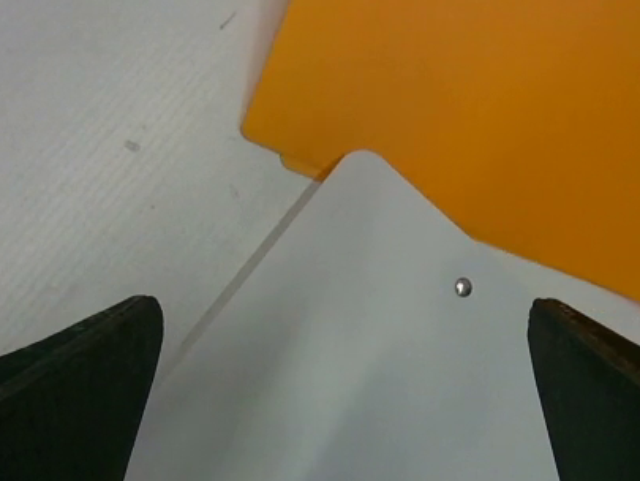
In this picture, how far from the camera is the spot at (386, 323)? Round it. 24 centimeters
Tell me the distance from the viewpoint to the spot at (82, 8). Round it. 22 centimeters
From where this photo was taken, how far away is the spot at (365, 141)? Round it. 25 centimeters
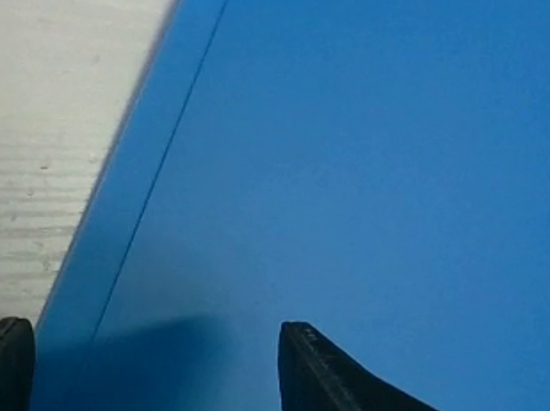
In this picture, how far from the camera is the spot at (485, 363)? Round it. 20 centimeters
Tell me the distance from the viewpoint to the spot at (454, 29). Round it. 20 centimeters
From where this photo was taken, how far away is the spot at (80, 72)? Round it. 15 centimeters
